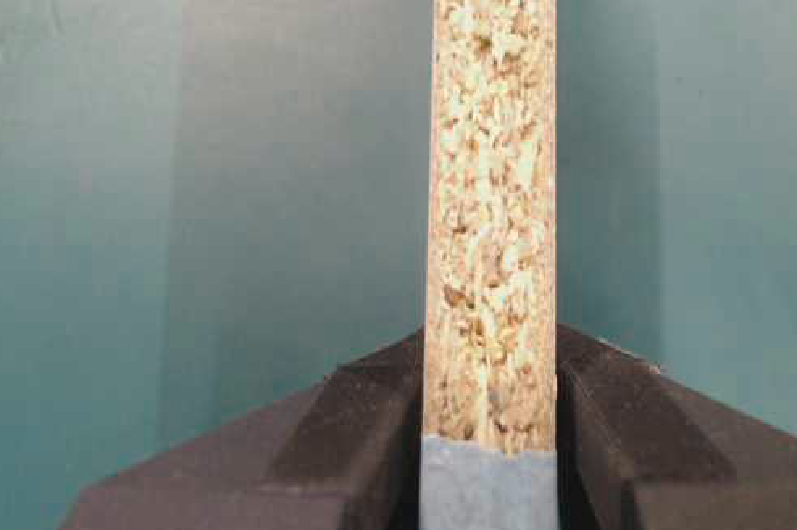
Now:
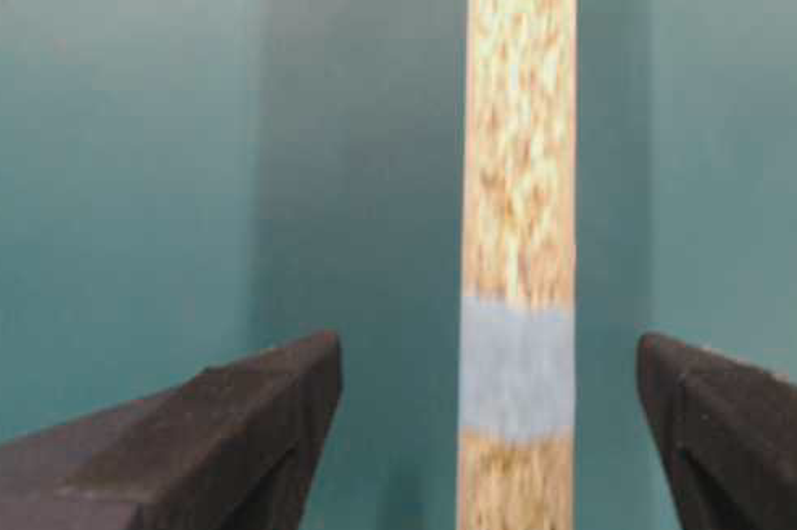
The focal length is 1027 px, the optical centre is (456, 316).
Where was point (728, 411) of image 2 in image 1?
on the gripper
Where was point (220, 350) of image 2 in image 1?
hidden
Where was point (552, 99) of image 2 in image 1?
moved
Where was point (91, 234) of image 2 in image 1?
[95, 374]
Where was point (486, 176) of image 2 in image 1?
moved
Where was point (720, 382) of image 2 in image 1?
on the gripper
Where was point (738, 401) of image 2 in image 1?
on the gripper
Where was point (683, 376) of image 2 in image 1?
on the gripper
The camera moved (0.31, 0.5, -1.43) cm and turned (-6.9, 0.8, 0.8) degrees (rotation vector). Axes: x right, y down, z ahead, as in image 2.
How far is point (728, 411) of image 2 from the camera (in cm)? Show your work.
Same point in image 1: it moves with the camera, so can't triangulate
Estimated depth ≈ 11.5 cm
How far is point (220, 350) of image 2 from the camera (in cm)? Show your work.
Same point in image 1: hidden, so can't triangulate
Estimated depth ≈ 19.5 cm
